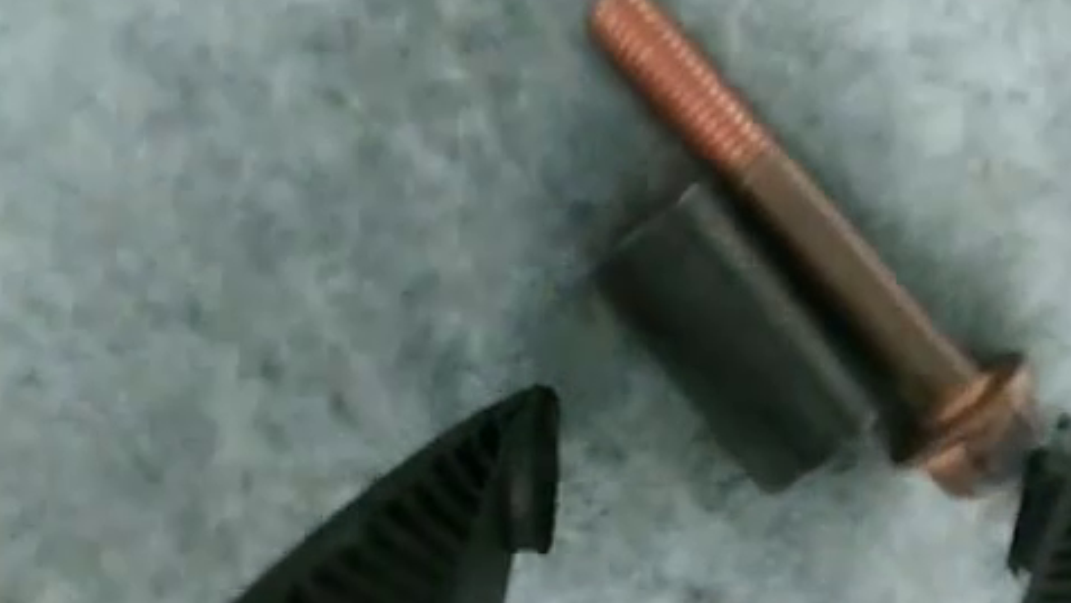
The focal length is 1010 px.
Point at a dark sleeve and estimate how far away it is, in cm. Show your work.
Location: (733, 341)
Endpoints: (653, 219), (832, 451)
Size in the image = sqrt((832 - 653)**2 + (451 - 219)**2) = 293 px
Actual size ~ 3.3 cm
Depth = focal length * actual size / size in the image = 1010 * 3.3 / 293 = 11.4 cm
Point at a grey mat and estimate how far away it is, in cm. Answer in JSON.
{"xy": [162, 32], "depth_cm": 12.1}
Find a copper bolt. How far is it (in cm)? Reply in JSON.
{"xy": [789, 216], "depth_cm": 11.8}
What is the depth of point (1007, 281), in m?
0.127
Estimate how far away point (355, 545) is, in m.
0.095
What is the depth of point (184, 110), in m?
0.120
